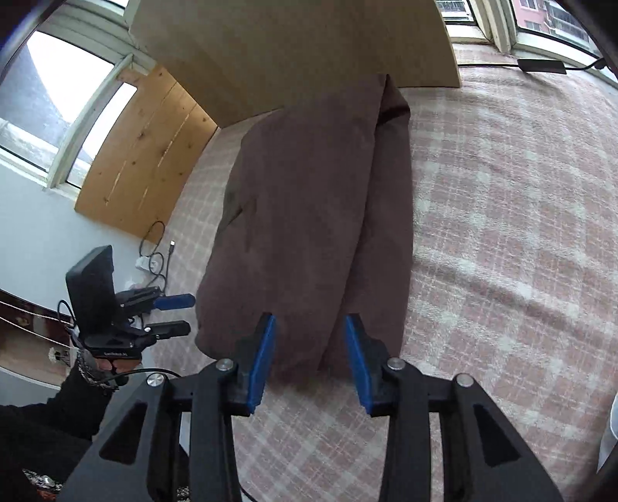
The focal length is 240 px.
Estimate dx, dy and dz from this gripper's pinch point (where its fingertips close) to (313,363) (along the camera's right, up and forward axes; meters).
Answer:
(0.002, -0.051, 0.052)

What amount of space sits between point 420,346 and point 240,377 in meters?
0.144

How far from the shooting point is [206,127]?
55.0cm

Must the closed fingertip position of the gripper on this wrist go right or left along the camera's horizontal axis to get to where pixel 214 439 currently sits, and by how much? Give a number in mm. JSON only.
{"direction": "left", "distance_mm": 24}

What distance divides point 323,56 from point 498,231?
0.303 meters

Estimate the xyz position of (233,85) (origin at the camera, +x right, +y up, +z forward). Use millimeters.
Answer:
(-149, 334, 361)

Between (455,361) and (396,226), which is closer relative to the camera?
(455,361)

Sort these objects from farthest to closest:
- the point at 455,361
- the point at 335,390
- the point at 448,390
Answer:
the point at 335,390 > the point at 455,361 > the point at 448,390

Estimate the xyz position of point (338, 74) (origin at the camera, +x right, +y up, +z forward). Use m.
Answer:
(0.039, 0.256, 0.264)

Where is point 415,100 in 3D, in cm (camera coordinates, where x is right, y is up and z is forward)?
(13.0, 19.4, 22.9)

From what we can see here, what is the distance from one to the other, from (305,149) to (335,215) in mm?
75

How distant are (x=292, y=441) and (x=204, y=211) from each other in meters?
0.404

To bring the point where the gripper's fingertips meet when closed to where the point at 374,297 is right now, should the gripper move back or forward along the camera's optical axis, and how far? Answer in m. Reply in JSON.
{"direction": "forward", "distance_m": 0.049}

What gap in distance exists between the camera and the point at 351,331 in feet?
0.320

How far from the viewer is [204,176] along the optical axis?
48.3 cm

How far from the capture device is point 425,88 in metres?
0.223

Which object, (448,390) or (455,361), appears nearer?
(448,390)

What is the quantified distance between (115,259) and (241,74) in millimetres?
528

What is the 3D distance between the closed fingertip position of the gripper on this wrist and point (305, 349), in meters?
0.063

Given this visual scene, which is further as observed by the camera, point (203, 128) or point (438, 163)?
point (203, 128)

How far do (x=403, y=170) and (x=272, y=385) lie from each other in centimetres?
25.1

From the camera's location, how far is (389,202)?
0.193 meters

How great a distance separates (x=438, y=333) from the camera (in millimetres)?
156

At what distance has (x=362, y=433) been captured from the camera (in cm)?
15.7

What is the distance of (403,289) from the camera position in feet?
0.562

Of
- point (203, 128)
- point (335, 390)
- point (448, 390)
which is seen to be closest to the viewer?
point (448, 390)

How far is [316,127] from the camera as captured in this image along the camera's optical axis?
21.1 cm
